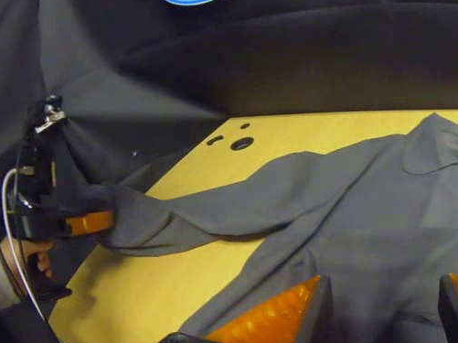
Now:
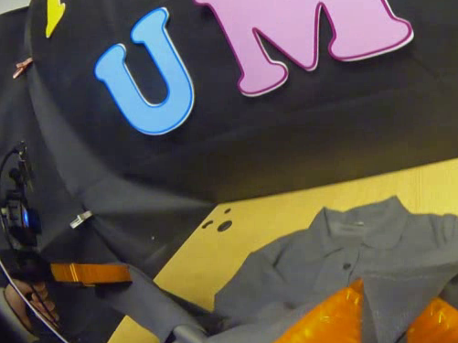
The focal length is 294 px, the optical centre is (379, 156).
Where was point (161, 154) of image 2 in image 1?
[182, 36]
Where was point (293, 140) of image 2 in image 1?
[392, 41]
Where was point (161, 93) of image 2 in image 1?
out of view
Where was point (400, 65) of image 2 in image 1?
out of view
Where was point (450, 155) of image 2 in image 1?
out of view
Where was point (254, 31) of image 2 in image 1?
out of view
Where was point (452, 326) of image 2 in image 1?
on the gripper
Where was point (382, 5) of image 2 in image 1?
out of view
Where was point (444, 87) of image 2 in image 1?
out of view
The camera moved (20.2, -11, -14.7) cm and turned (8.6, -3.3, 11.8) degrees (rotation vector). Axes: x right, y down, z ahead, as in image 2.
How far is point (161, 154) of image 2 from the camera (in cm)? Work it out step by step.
Same point in image 1: (182, 36)
Lens distortion: too large to triangulate
Depth by eye ≈ 60.0 cm
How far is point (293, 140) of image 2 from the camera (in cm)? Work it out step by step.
Same point in image 1: (392, 41)
Lens distortion: too large to triangulate
Depth by eye ≈ 63.5 cm
